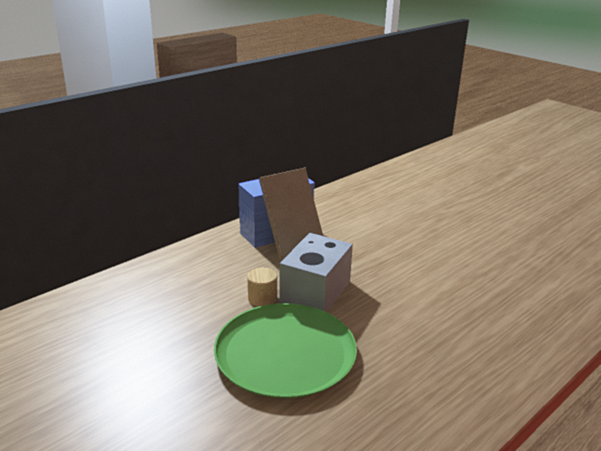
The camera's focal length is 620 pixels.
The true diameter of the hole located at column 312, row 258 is 0.032 m.
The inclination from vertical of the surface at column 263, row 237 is 0°.
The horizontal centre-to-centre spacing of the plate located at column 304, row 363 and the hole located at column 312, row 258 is 0.119 m.
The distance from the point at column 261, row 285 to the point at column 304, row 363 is 0.127 m.
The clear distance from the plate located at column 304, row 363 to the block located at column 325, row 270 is 0.006 m.
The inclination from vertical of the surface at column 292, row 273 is 0°.
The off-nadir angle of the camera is 61°.
